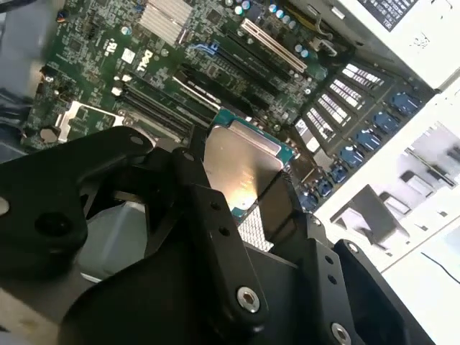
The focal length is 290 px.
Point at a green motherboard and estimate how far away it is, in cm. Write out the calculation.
Pixel: (142, 65)
Endpoints: (42, 74), (328, 74)
Size in pixels = 328 - 42 = 286 px
Real size ~ 33.7 cm
Depth = focal length * real size / size in pixels = 290 * 33.7 / 286 = 34.2 cm
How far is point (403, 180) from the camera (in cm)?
43.8
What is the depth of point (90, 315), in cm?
5.3
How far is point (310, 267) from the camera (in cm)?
8.7
